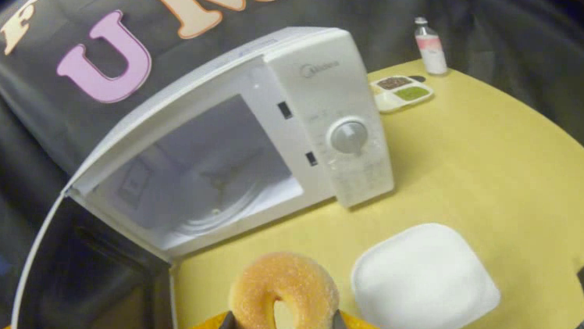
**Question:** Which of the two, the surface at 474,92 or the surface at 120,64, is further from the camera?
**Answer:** The surface at 120,64

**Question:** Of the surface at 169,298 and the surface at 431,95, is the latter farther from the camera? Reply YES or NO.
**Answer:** YES

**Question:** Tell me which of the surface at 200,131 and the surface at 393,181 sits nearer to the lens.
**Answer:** The surface at 393,181

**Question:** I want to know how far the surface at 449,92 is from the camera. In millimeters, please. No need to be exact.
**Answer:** 461 millimetres

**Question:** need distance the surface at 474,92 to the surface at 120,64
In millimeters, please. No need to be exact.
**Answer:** 869 millimetres

